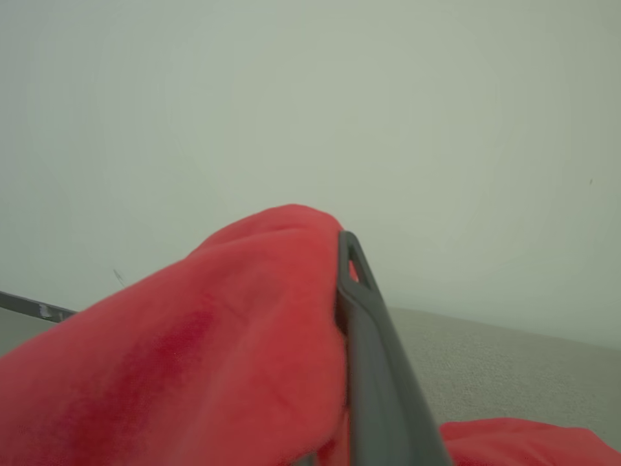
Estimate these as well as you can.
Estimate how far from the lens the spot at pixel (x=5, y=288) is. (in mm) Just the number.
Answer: 742
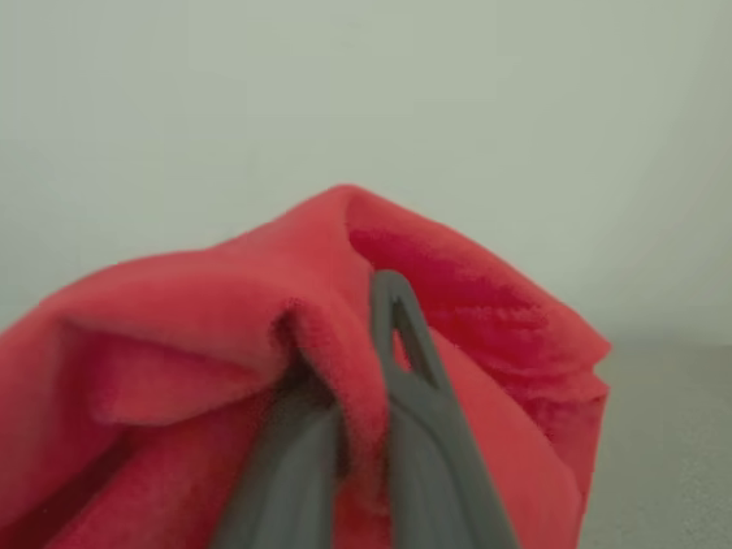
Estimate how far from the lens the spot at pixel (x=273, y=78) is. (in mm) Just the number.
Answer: 451
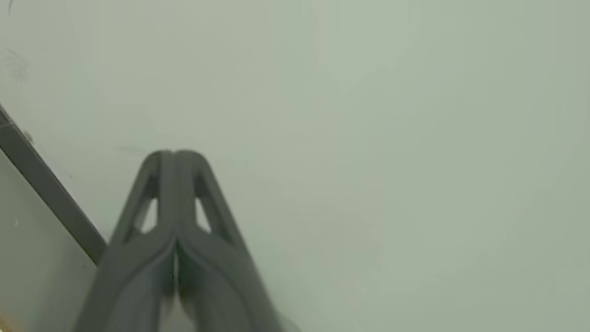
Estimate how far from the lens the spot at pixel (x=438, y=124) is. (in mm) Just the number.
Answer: 638
